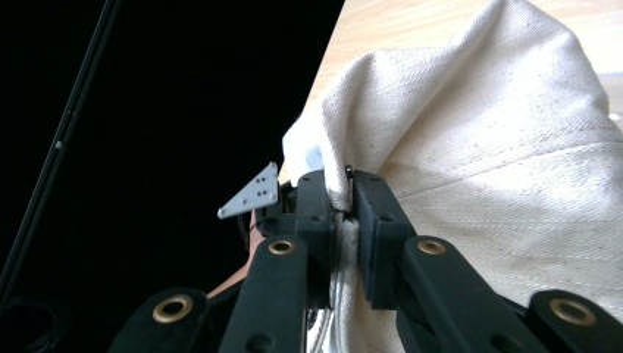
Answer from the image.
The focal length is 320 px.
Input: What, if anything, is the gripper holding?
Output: The gripper is pinching a fold of cream cloth between its fingers.
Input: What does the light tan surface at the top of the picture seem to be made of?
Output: Wood
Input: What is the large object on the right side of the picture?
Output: A cream fabric item
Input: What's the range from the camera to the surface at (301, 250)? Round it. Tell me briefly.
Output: I'd estimate 7 centimetres.
